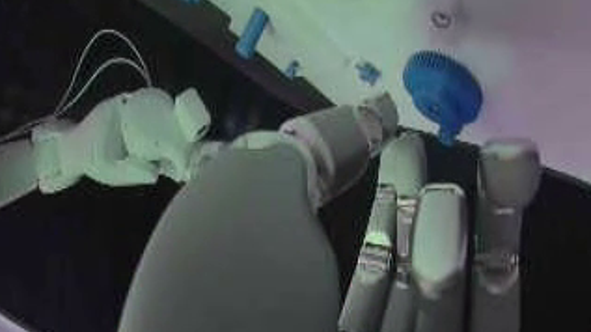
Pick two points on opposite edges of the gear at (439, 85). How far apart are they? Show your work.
Physical span ≈ 5.6 cm
Edge pixels: (414, 53), (470, 123)
Span in pixels = √((470 − 414)² + (123 − 53)²) = 90 px
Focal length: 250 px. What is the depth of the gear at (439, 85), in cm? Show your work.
Distance = focal length × physical span ÷ span in pixels = 250 × 5.6 ÷ 90 = 15.6 cm
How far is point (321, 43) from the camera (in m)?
0.216
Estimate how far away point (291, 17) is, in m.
0.195
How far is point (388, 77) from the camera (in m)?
0.209
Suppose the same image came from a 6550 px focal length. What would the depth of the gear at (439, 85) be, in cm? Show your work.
Distance = focal length × physical span ÷ span in pixels = 6550 × 5.6 ÷ 90 = 407.6 cm
